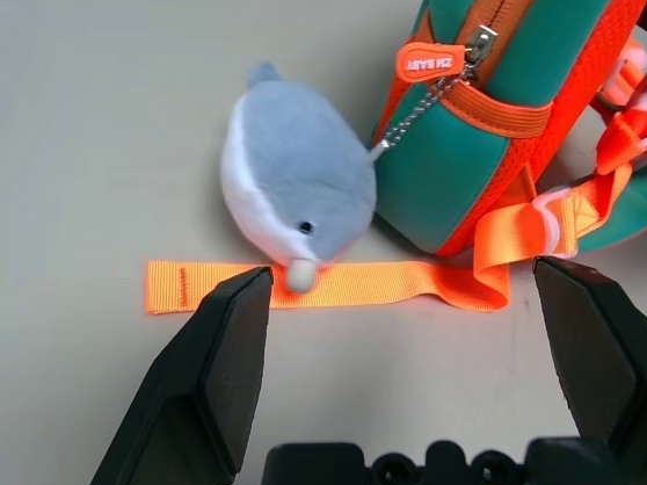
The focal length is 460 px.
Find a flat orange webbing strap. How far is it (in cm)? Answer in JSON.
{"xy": [360, 287], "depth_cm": 24.0}
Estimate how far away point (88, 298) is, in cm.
19.4
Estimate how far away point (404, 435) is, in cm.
20.7
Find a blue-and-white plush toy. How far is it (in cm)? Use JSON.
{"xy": [296, 172], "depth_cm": 18.9}
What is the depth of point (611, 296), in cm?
9.2
